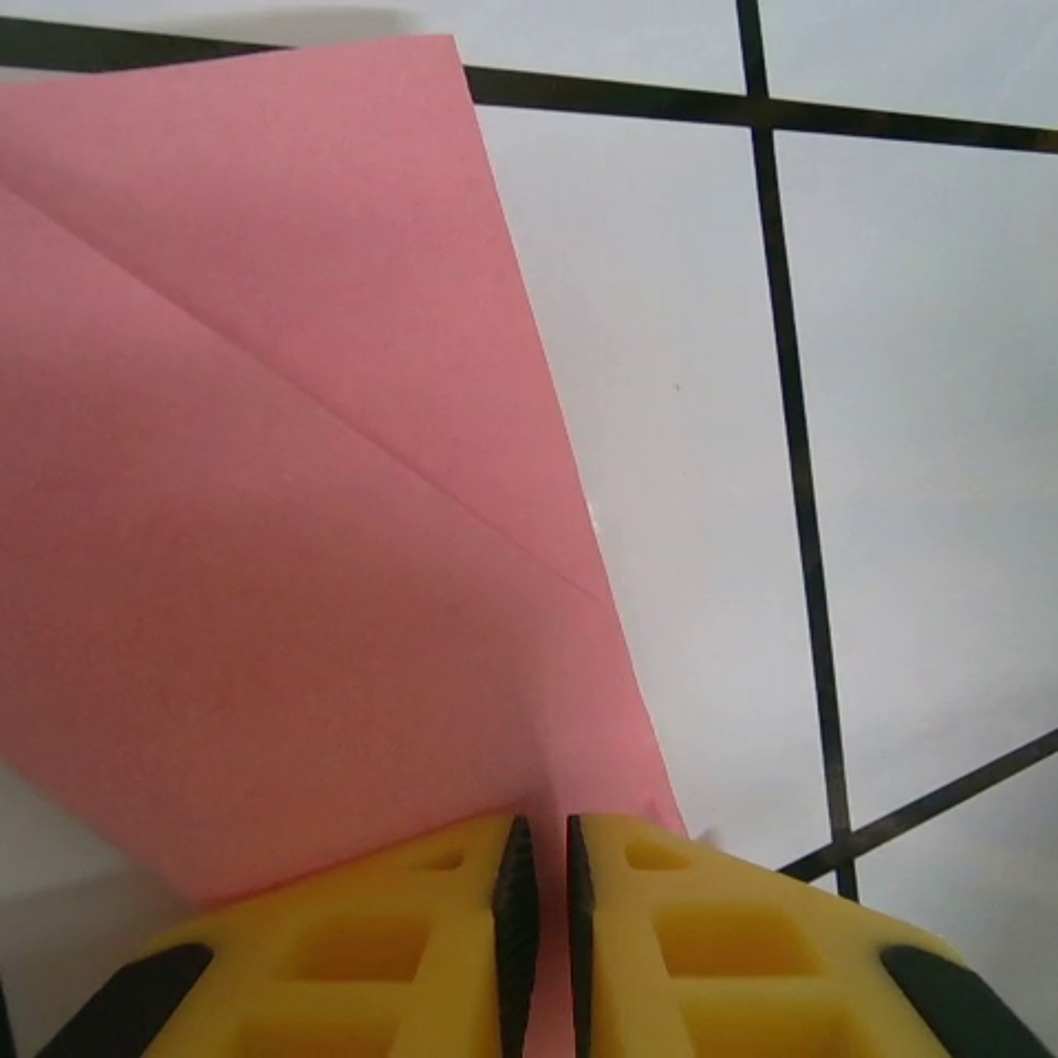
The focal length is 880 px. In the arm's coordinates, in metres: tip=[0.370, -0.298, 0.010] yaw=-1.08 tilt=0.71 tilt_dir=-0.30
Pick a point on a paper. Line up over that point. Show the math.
Paper: at (210, 516)
Spot straight below the gripper: (532, 844)
Error right in the picture: about -0.034 m
Error up in the picture: about 0.035 m
Picture right, in the arm's axes = (cos(yaw), sin(yaw)) = (cos(-1.08), sin(-1.08)) = (0.471, -0.882)
Picture up, in the arm's axes = (-sin(yaw), cos(yaw)) = (0.882, 0.471)
Move = error right * picture right + error up * picture up = -0.034 * (0.471, -0.882) + 0.035 * (0.882, 0.471) = (0.015, 0.046) m
Goal = tip + move = (0.370, -0.298) + (0.015, 0.046) = (0.385, -0.252) m
Distance to move = sqrt(0.015^2 + 0.046^2) = 0.048 m
Lined up before the move (within 0.02 m)? 0.048 >= 0.02, so no
